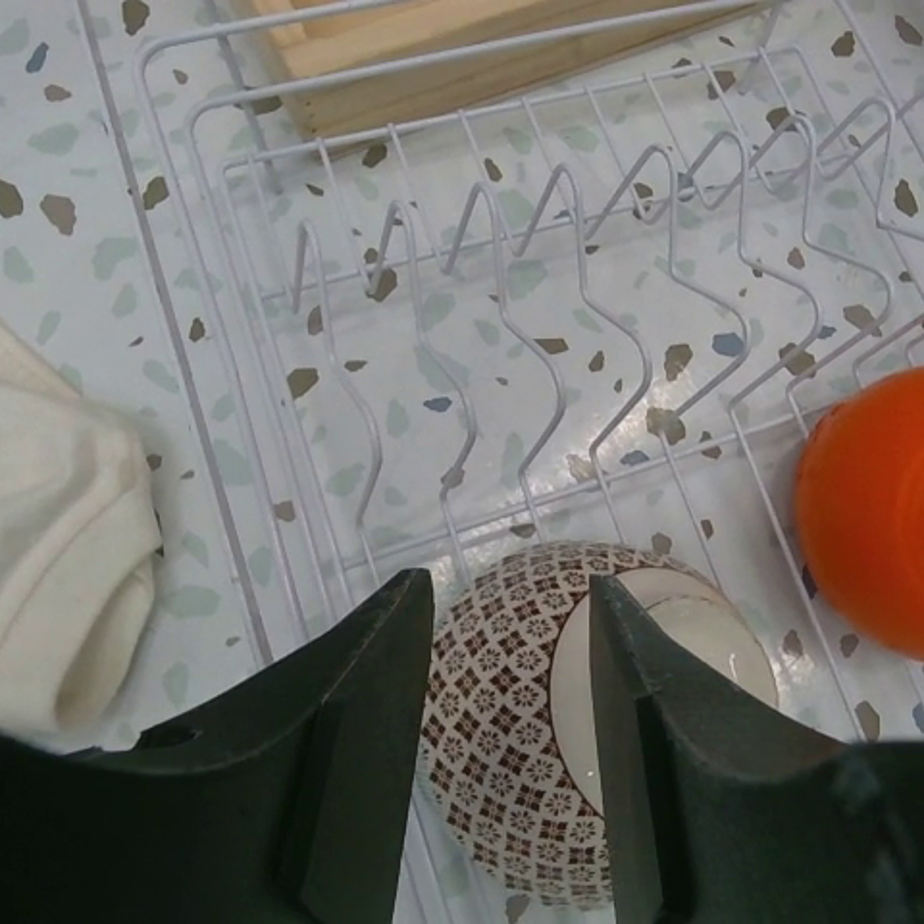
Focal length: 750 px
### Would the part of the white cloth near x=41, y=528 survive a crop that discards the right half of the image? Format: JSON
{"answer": "yes"}

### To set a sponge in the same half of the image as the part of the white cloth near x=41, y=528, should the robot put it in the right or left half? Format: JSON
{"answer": "left"}

